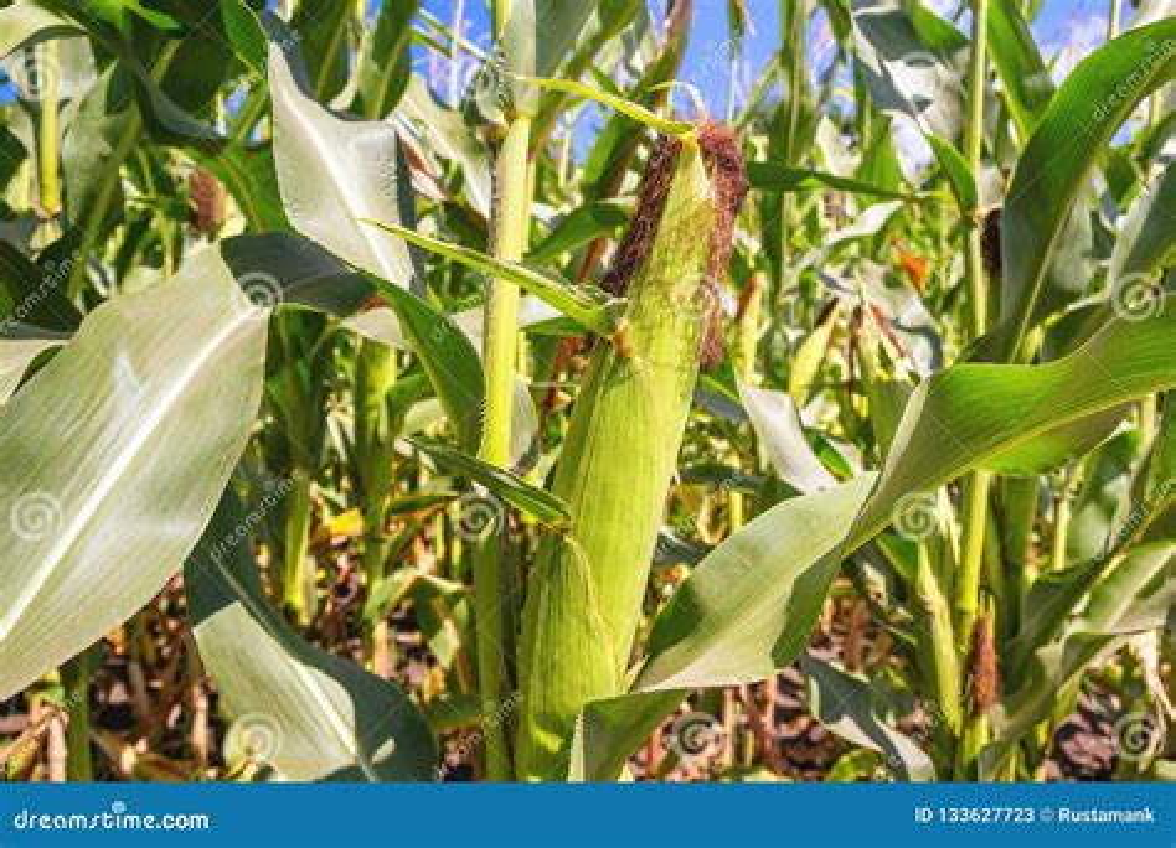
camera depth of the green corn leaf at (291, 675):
77.8 cm
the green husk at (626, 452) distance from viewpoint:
70.7 cm
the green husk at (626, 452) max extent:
27.1 cm
